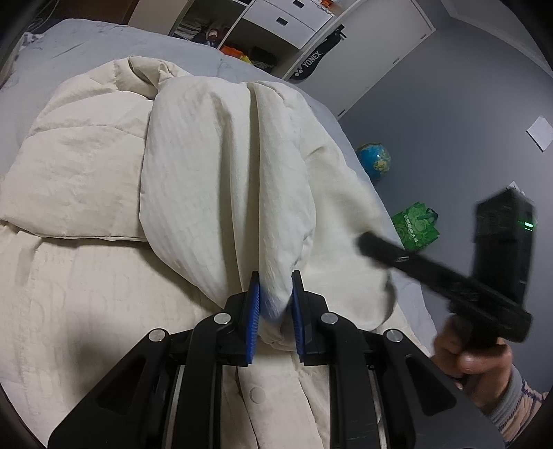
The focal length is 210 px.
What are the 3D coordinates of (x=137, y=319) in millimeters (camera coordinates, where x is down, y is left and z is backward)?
(59, 88, -104)

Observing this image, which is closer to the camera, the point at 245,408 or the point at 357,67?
the point at 245,408

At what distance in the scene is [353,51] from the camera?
1.49 m

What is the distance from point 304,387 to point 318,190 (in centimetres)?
16.6

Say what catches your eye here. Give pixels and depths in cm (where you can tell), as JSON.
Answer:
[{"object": "green bag", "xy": [416, 225], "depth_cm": 122.1}, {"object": "grey bed", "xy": [86, 41]}, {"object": "blue globe", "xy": [374, 160], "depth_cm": 140.9}, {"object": "large cream padded coat", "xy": [86, 172]}]

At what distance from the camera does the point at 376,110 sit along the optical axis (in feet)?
5.82

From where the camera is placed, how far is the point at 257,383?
126 millimetres

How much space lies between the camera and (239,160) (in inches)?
4.98

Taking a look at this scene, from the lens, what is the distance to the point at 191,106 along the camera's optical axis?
0.435ft

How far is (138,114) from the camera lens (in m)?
0.14

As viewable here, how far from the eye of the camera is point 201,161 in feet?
0.44

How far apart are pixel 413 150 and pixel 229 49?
166.4 cm

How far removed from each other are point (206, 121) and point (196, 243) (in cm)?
8.5

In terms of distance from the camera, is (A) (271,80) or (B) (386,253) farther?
(A) (271,80)

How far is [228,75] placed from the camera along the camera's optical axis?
1.709 ft

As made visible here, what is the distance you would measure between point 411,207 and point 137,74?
1.59 metres

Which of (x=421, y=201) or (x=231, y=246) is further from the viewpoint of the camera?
(x=421, y=201)

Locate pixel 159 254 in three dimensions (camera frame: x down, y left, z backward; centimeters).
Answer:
(1.8, 7.9, -12.8)
